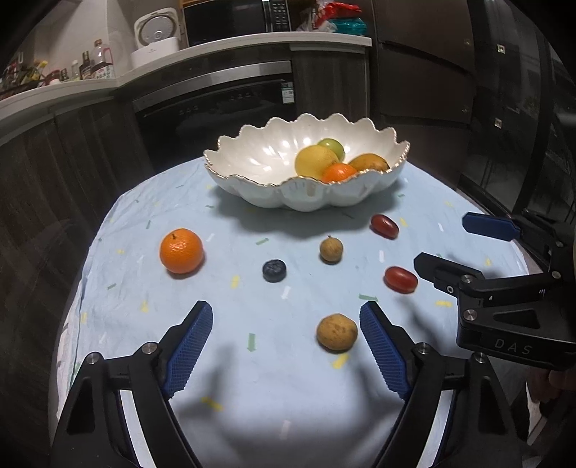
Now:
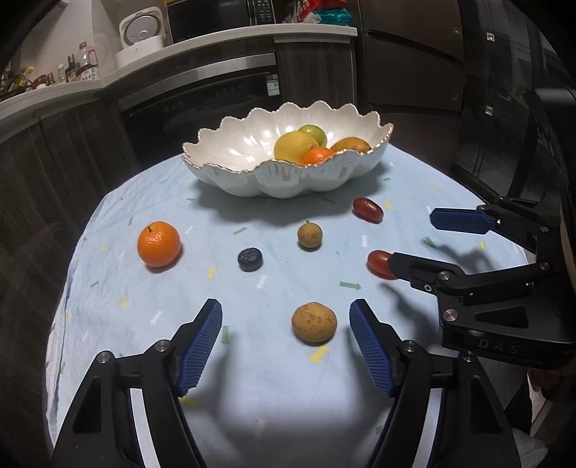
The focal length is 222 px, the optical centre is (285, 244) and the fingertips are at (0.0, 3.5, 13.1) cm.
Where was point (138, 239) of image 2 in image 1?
[161, 245]
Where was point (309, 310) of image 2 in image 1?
[334, 321]
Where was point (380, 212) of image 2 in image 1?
[396, 229]
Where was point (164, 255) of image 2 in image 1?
[188, 262]
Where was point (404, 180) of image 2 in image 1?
[418, 196]
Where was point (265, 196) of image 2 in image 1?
[286, 208]
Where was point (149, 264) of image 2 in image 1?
[172, 270]
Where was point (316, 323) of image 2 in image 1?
[341, 333]
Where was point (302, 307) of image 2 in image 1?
[327, 318]
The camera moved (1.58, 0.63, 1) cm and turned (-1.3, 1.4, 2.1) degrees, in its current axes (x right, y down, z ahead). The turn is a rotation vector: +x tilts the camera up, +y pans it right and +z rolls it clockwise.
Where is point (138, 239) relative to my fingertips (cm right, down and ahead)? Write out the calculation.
In image 1: (161, 245)
Lens distortion: too large to triangulate
Estimated depth ~ 18.2 cm
Right of the camera ~ -14.3 cm
Down from the camera ~ -0.4 cm
Offset = (right, down, depth) - fingertips = (-14.3, -0.4, 18.2) - (0.0, 3.5, 13.1) = (-14.3, -3.9, 5.1) cm
Would closing now pinch that exact spot? no
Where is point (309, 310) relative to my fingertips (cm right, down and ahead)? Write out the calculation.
In image 1: (334, 321)
Lens distortion: too large to triangulate
Estimated depth ~ 12.6 cm
Right of the camera ~ 1.4 cm
Down from the camera ~ 3.9 cm
Offset = (right, down, depth) - fingertips = (1.4, 3.9, 12.6) - (0.0, 3.5, 13.1) = (1.4, 0.4, -0.5) cm
Would closing now pinch that exact spot? yes
